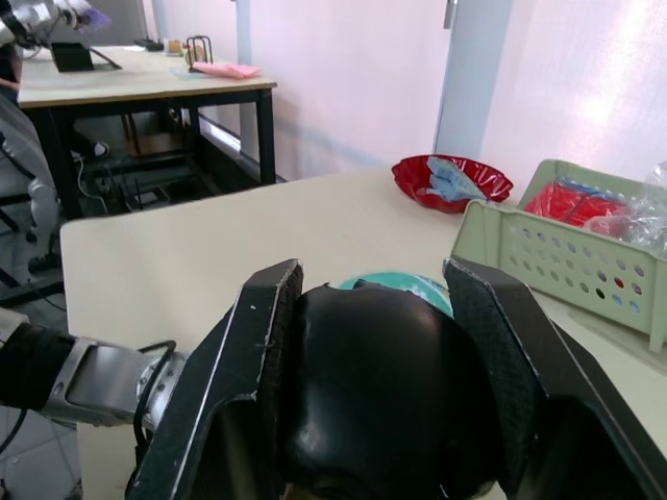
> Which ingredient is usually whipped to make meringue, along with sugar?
egg whites
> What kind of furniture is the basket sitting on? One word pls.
table
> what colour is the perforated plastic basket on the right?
pale green
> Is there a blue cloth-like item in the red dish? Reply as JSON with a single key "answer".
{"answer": "yes"}
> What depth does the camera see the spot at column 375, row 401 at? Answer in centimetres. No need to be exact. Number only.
6
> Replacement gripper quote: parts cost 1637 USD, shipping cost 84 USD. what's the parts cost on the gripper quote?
1637 USD
